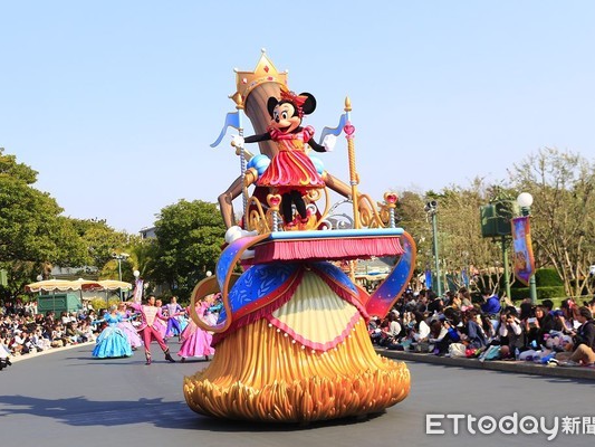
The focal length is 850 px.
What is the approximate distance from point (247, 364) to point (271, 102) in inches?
125

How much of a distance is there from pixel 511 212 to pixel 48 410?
14.3m

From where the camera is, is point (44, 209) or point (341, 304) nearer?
point (341, 304)

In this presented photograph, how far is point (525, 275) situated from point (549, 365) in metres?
5.10

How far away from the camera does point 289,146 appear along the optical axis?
1030 cm

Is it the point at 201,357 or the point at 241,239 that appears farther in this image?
the point at 201,357

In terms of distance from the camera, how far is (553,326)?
15.2m

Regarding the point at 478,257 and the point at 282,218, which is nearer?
the point at 282,218

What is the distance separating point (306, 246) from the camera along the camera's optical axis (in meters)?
9.36

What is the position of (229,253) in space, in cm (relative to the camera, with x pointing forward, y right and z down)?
(987, -79, 34)

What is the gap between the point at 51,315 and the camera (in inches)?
1475

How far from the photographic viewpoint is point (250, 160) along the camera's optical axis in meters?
11.2

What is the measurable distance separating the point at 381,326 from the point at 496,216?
13.7 ft

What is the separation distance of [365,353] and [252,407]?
5.02 ft

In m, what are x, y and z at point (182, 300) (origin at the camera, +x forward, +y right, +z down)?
(59.97, -8.07, 5.37)

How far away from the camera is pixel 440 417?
9818 mm

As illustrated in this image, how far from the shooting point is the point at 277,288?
9.63 metres

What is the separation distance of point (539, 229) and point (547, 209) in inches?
45.5

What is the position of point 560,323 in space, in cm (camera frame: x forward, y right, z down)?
(1509, 464, 176)

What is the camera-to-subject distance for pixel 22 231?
149 ft

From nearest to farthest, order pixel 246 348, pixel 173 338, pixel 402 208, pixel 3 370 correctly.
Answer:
1. pixel 246 348
2. pixel 3 370
3. pixel 173 338
4. pixel 402 208

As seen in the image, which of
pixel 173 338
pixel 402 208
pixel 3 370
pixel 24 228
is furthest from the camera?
pixel 402 208

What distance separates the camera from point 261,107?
1206 centimetres
